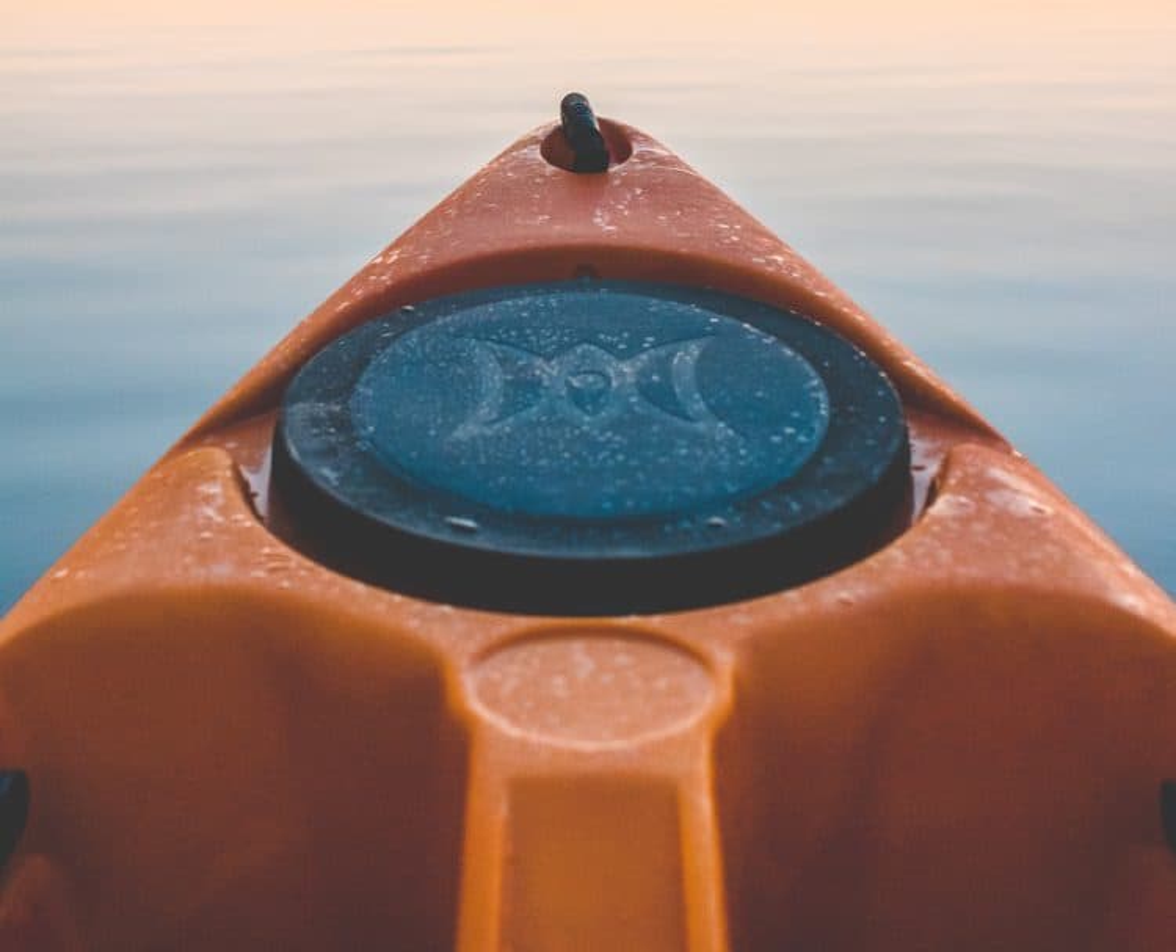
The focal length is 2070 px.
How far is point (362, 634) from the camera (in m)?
0.73
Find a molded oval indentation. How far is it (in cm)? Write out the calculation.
Pixel: (593, 689)
Opposite edges: (474, 686), (712, 689)
Span in the image = sqrt((712 - 474)^2 + (689 - 686)^2) = 238 px
True span ≈ 8.1 cm
Depth = focal length * true span / span in the image = 2070 * 8.1 / 238 = 70.4 cm
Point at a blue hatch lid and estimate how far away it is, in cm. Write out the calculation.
Pixel: (590, 450)
Opposite edges: (275, 450), (905, 446)
Span in the image = sqrt((905 - 275)^2 + (450 - 446)^2) = 630 px
True span ≈ 24.9 cm
Depth = focal length * true span / span in the image = 2070 * 24.9 / 630 = 81.8 cm
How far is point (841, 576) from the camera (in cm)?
75.9
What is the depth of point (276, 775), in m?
0.77
